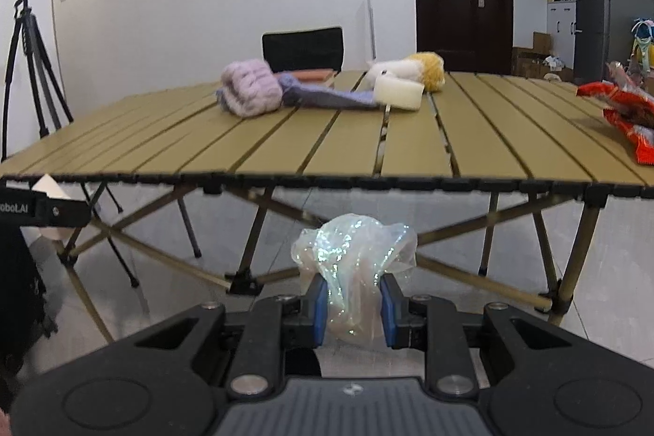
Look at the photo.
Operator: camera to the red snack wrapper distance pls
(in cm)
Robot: From the lens, the red snack wrapper is about 27.3cm away.
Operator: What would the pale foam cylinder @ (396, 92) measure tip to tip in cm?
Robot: The span of the pale foam cylinder @ (396, 92) along its longest direction is 5.7cm.
